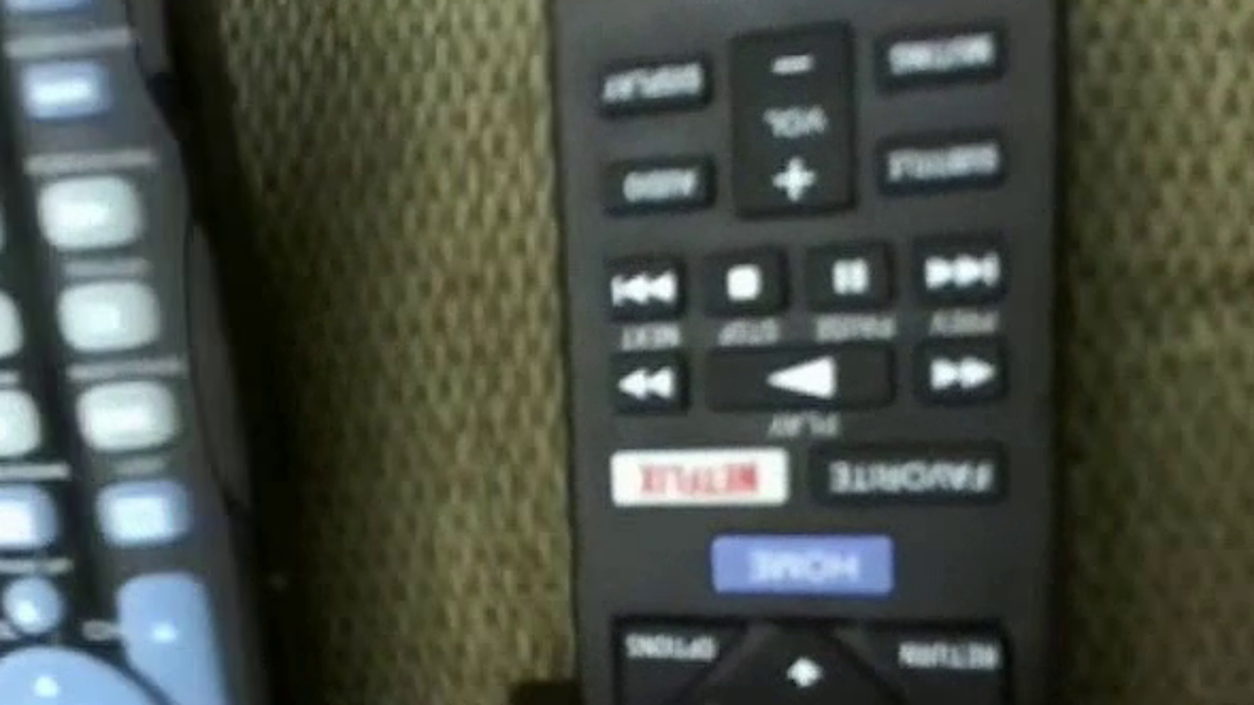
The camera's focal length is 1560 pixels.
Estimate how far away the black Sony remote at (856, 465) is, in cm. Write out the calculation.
Actual span ≈ 4.3 cm
Endpoints: (567, 465), (1057, 465)
Apparent span = 1057 − 567 = 490 px
Distance from the camera = focal length × actual span ÷ apparent span = 1560 × 4.3 ÷ 490 = 13.7 cm
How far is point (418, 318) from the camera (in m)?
0.174
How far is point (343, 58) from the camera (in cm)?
17.4
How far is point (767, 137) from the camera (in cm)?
13.4
